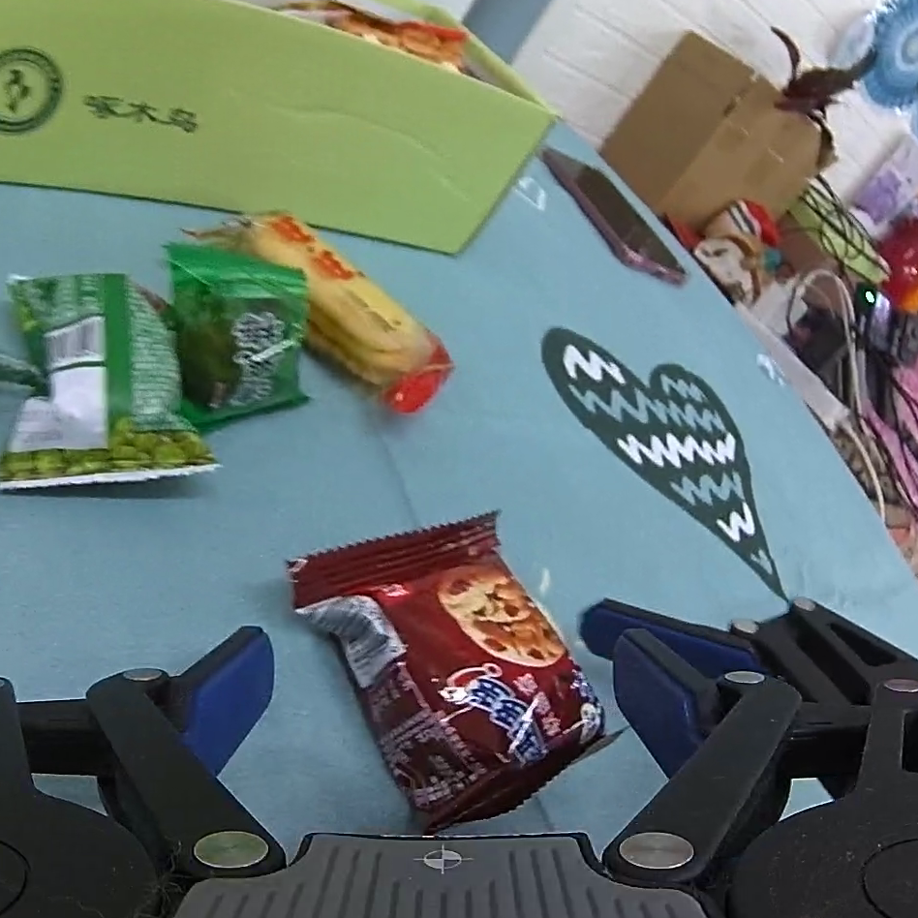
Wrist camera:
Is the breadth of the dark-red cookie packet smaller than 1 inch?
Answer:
No.
